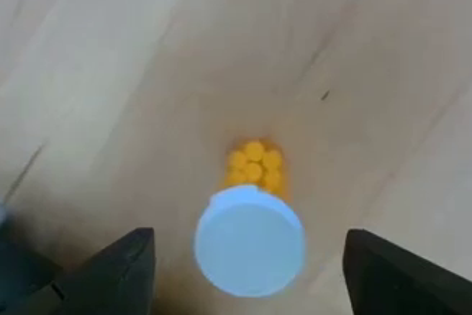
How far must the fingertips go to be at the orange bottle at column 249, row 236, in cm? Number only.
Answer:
0.5
